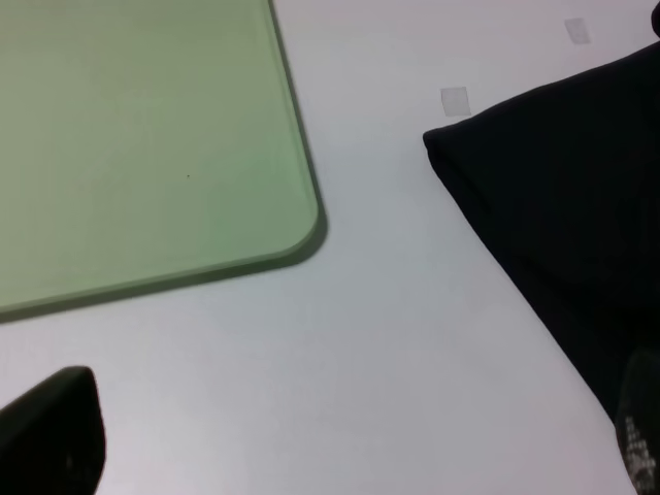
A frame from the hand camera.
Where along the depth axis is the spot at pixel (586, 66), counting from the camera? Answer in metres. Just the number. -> 0.475
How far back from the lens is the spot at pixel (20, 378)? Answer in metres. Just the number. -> 0.372
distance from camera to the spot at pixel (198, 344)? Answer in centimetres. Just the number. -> 37.7
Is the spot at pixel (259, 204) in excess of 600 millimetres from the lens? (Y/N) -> N
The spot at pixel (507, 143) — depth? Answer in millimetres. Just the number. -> 424
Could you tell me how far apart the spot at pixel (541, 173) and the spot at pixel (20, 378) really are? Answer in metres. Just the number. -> 0.346
